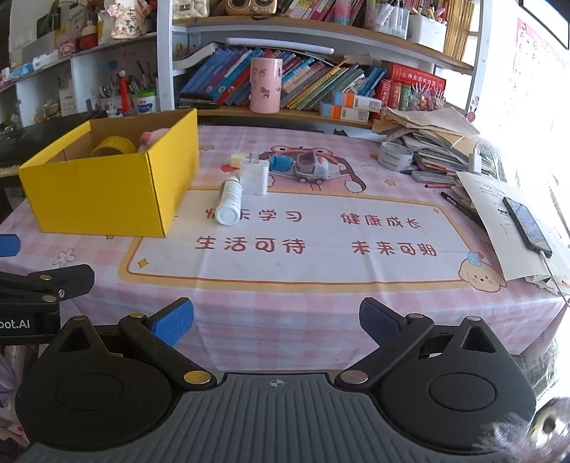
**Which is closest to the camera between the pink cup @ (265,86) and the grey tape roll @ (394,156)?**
the grey tape roll

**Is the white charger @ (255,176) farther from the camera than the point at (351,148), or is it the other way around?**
The point at (351,148) lies farther out.

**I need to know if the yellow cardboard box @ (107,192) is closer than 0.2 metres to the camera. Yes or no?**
No.

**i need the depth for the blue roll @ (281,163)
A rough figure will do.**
About 48 centimetres from the camera.

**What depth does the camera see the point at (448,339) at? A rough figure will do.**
I'd say 7 centimetres.

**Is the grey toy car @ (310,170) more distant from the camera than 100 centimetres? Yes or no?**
No.

